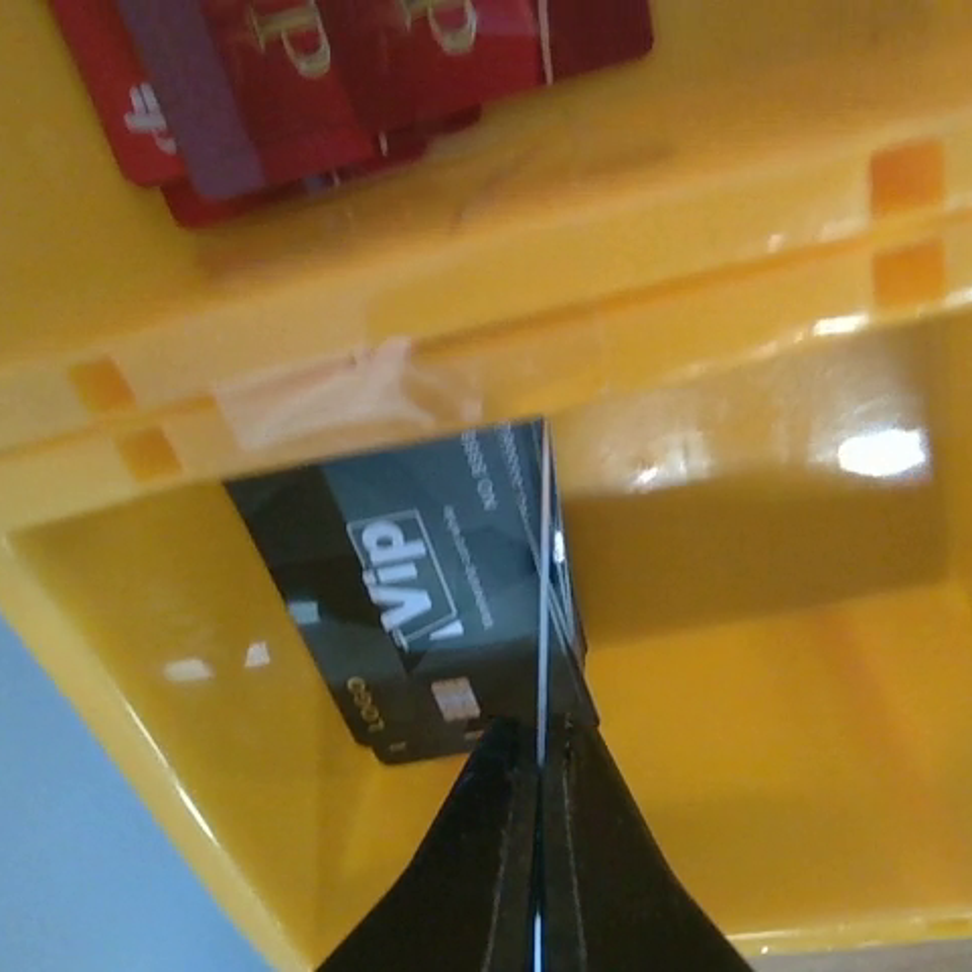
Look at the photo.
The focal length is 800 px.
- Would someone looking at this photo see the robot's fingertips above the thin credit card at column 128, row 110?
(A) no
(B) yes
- A
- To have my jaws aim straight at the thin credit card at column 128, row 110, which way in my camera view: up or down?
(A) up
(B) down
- A
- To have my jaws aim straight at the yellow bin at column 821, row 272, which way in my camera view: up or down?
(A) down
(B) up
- B
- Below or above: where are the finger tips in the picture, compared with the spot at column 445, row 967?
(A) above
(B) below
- A
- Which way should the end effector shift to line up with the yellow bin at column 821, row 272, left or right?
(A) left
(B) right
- B
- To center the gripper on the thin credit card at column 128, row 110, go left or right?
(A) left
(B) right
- A
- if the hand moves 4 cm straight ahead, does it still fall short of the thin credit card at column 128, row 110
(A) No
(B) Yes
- B
